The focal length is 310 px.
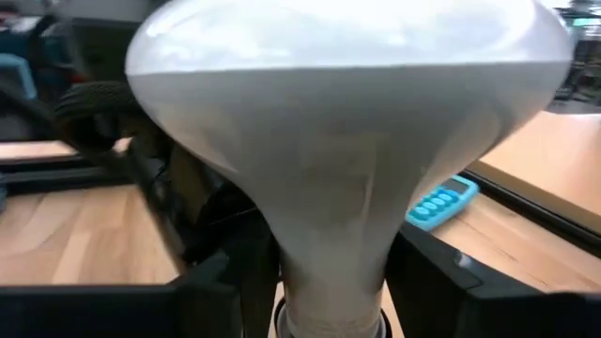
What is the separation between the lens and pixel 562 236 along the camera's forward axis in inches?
14.37

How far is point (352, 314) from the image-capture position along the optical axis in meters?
0.090

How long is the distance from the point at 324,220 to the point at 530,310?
0.040 m

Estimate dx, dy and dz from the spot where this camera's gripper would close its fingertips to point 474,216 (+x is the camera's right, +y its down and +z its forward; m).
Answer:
(0.213, 0.042, 0.286)

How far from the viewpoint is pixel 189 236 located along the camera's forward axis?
14.0 cm

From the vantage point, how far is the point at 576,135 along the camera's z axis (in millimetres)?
790

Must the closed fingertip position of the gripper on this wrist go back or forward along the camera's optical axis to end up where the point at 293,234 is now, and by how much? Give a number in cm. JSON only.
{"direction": "back", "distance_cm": 3.1}

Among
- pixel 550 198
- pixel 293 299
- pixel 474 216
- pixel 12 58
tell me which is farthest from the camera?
pixel 12 58

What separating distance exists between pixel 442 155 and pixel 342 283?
0.147 ft

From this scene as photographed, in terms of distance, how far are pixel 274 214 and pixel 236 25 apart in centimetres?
4.3

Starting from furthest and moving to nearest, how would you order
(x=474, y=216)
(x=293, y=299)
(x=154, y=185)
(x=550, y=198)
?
(x=550, y=198) → (x=474, y=216) → (x=154, y=185) → (x=293, y=299)

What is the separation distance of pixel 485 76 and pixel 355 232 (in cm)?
4.2

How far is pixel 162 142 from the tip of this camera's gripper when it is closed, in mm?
111

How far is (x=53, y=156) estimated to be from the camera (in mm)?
410

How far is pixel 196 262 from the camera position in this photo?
0.457 ft

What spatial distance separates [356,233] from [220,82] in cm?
4.6

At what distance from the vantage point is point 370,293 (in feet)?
0.293

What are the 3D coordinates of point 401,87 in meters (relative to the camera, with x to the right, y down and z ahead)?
(0.016, -0.014, 0.051)

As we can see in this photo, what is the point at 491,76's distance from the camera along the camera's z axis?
0.173 feet

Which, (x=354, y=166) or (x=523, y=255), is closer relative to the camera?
(x=354, y=166)

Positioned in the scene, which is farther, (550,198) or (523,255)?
(550,198)

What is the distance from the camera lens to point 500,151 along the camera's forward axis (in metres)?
0.607

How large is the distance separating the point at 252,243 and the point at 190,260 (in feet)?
0.250

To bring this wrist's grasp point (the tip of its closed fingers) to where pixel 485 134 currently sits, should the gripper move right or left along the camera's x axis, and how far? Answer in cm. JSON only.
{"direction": "right", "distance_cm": 2.6}

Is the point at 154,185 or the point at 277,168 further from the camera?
the point at 154,185

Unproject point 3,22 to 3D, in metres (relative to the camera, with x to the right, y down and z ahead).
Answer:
(-1.411, -0.695, 1.429)

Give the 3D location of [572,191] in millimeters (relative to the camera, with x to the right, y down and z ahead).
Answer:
(415, 33, 466)
